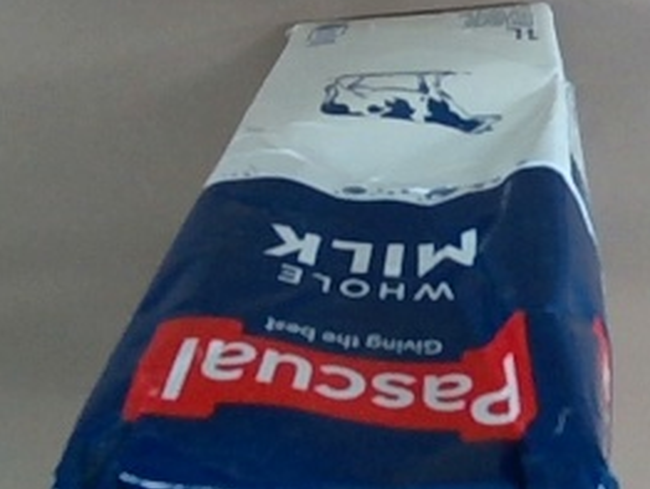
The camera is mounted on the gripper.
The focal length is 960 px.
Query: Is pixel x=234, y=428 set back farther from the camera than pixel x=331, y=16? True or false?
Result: false
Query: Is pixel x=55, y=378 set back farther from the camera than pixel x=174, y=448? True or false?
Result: true
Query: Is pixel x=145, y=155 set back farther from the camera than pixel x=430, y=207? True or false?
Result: true
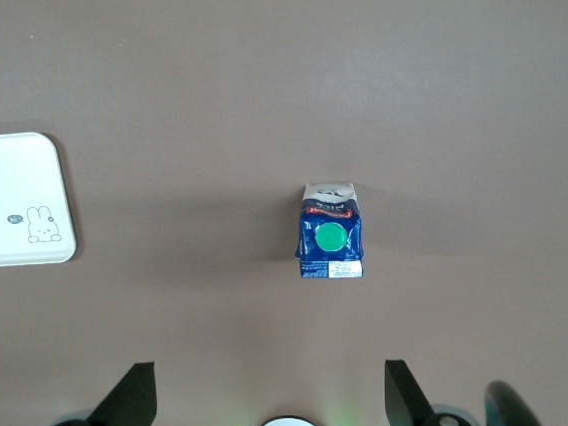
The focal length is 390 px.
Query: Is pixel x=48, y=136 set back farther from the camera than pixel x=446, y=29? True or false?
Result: true
